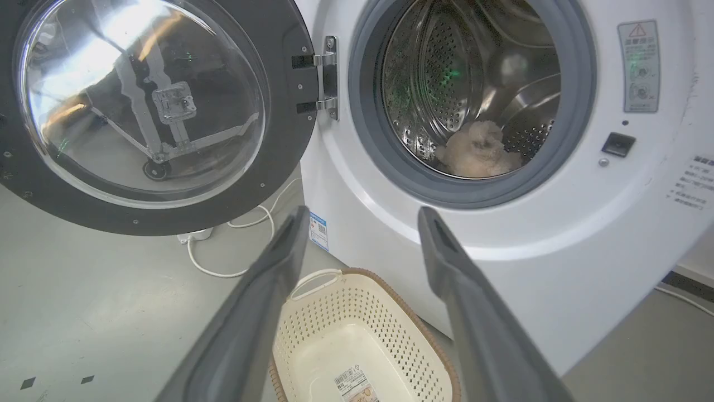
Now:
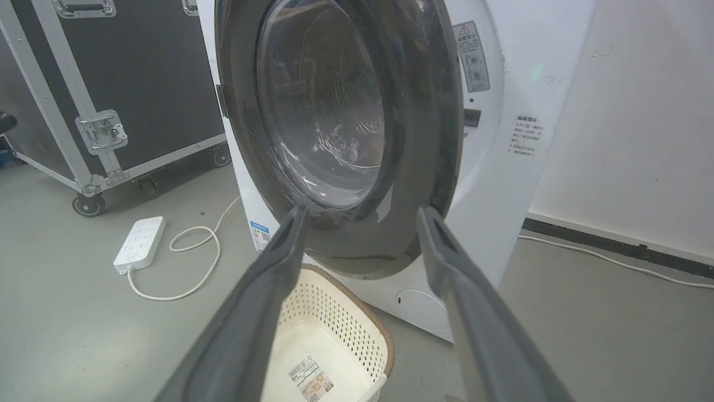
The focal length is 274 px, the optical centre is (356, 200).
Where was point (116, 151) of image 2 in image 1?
[185, 121]
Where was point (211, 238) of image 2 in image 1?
[266, 218]
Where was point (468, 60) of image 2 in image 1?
[634, 70]
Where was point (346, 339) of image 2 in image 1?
[397, 355]
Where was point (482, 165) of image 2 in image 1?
[620, 206]
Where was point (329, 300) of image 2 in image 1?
[385, 312]
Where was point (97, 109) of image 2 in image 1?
[172, 81]
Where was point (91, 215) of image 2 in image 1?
[158, 179]
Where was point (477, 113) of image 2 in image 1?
[629, 140]
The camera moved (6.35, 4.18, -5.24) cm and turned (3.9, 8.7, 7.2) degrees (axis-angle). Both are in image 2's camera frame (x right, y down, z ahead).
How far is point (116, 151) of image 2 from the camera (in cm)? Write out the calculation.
Match in image 1: (185, 121)
Lens distortion: too large to triangulate
Estimated depth ≈ 93.4 cm
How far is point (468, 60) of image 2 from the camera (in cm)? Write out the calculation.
Match in image 1: (634, 70)
Lens distortion: too large to triangulate
Estimated depth ≈ 33.3 cm
